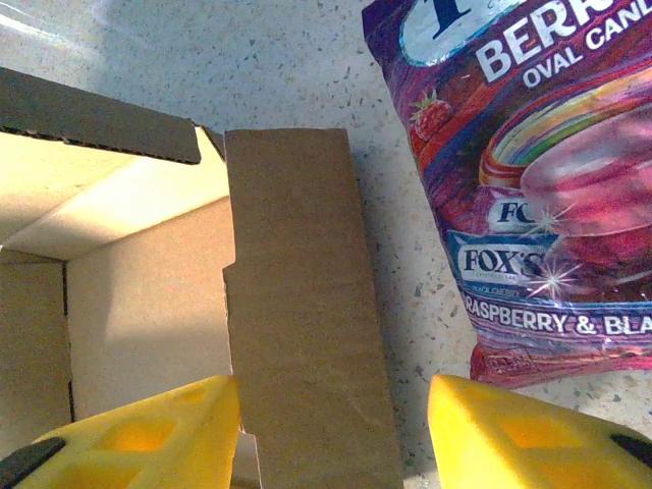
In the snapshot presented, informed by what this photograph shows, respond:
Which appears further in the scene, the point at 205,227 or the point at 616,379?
the point at 205,227

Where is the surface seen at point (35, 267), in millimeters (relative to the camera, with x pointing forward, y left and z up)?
(337, 250, -16)

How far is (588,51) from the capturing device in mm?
101

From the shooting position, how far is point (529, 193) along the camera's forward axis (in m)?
0.108

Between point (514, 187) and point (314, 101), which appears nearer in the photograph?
point (514, 187)

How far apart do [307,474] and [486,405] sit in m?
0.076

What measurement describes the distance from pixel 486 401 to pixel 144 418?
6.3 centimetres

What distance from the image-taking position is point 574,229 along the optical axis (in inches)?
3.89

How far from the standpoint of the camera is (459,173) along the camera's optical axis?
0.122 m

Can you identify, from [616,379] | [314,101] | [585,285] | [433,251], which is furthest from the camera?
[314,101]

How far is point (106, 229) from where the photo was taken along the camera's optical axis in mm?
277

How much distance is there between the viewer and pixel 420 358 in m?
0.159

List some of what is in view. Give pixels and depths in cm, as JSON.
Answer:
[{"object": "purple candy packet", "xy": [550, 183], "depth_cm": 10.5}]

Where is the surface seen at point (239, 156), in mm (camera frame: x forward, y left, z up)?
(140, 31, 32)

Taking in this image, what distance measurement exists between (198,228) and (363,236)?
139 mm

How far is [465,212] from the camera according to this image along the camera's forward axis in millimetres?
120

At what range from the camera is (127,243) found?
0.293 meters

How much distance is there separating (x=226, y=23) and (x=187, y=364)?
20.8 centimetres
